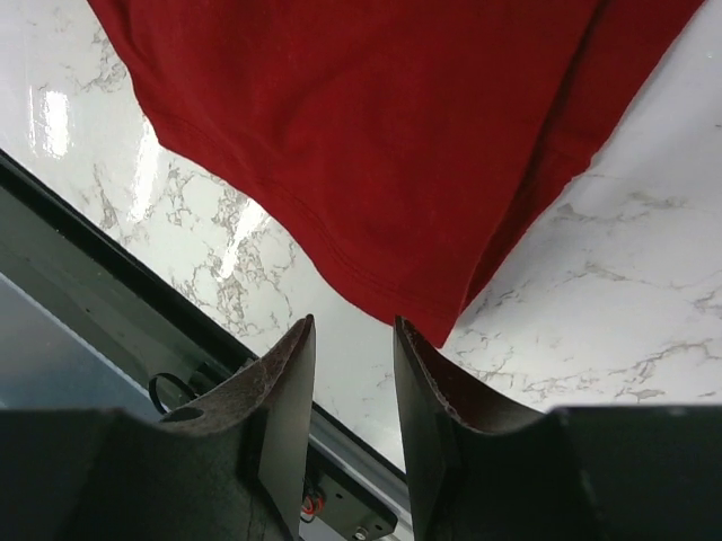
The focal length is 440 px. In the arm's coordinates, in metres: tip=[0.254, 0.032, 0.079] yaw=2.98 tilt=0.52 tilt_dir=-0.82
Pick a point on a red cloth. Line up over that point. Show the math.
Red cloth: pixel (404, 132)
Where the gripper would land: (397, 270)
Error right in the image: about -0.003 m
Error up in the image: about 0.054 m
Image right, in the arm's axes = (cos(yaw), sin(yaw)) = (cos(2.98), sin(2.98)) = (-0.987, 0.161)
Image up, in the arm's axes = (-sin(yaw), cos(yaw)) = (-0.161, -0.987)
Move = error right * image right + error up * image up = -0.003 * (-0.987, 0.161) + 0.054 * (-0.161, -0.987) = (-0.006, -0.054) m
Target = tip + move = (0.254, 0.032) + (-0.006, -0.054) = (0.248, -0.022) m
Distance to move = sqrt((-0.006)^2 + (-0.054)^2) = 0.054 m
Lined up before moving (within 0.02 m)? 0.054 >= 0.02, so no
